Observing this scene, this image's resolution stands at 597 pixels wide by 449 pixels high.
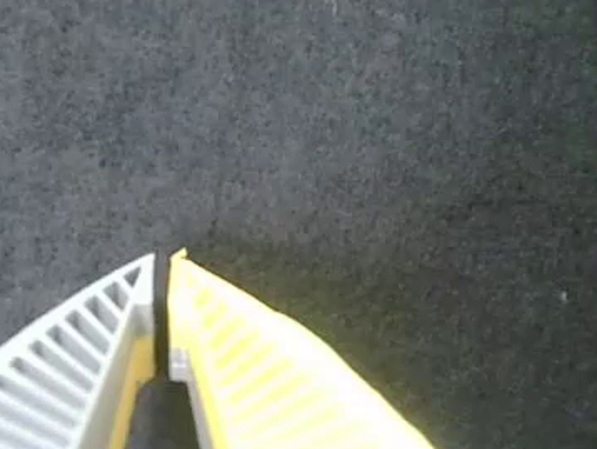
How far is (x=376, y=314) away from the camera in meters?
0.14

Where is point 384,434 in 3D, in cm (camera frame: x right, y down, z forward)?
(0.9, 2.3, 8.8)

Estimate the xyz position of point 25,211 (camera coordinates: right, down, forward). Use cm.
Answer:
(-4.8, -0.2, 12.8)

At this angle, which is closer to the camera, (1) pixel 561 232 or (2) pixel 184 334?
(2) pixel 184 334

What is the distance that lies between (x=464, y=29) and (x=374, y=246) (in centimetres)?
4.3

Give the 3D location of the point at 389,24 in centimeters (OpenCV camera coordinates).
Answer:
(1.6, -3.6, 13.8)

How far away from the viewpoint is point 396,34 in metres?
0.14

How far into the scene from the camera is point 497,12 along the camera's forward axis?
0.14m

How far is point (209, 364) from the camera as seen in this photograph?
0.327ft

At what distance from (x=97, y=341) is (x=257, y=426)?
1.12 inches

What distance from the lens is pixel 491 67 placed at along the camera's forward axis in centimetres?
14.1

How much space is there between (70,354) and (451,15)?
89mm

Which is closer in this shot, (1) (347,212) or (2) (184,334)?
(2) (184,334)

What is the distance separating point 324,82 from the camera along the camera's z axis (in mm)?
136

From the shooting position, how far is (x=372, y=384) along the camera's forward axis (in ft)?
0.45

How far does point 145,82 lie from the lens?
0.431 ft

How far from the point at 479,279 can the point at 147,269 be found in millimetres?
59

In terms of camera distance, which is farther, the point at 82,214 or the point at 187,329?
the point at 82,214

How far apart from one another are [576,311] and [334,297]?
4.3 centimetres

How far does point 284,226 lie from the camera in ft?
0.45

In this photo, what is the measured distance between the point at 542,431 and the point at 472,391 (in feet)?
0.05
